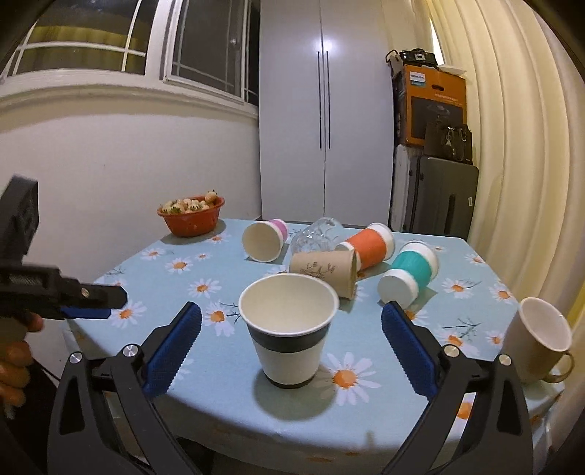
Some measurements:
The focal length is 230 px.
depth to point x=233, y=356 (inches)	8.4
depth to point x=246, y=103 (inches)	54.5
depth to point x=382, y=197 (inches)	61.0
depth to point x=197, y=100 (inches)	34.1
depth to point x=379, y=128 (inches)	53.5
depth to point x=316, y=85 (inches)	52.6
